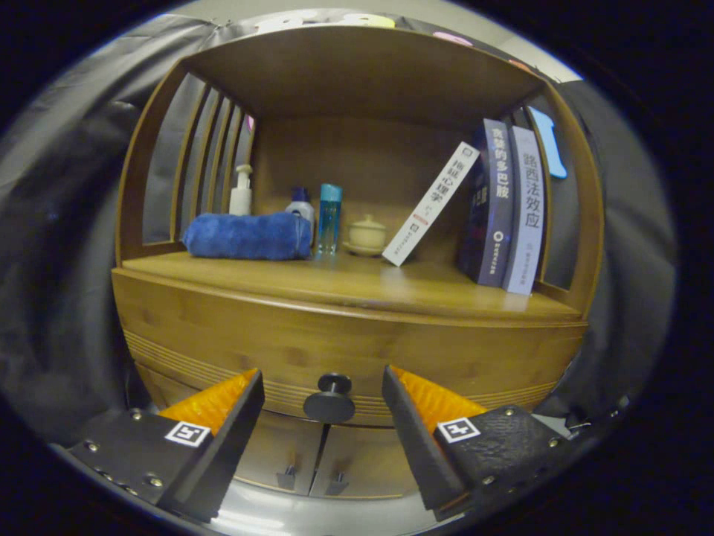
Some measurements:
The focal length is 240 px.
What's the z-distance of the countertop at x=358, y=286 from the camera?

around 21.7 cm

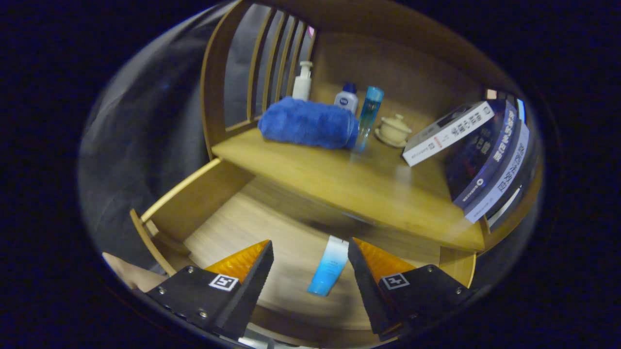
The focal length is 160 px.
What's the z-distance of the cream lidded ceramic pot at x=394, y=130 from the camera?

around 31.3 cm

